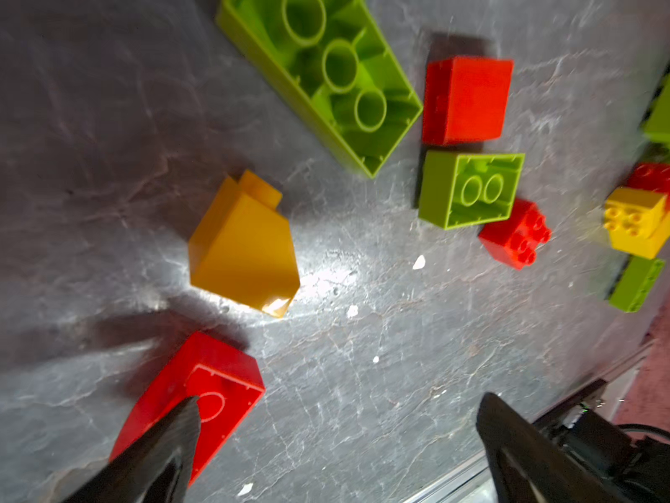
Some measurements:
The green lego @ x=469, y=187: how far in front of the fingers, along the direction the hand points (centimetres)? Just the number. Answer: 7.6
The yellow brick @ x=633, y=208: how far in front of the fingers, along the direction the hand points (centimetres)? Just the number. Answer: 16.6
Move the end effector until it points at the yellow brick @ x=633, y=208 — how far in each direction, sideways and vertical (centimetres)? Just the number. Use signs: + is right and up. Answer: 25.5, 0.9
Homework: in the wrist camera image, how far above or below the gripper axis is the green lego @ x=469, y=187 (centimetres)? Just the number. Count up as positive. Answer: 5.0
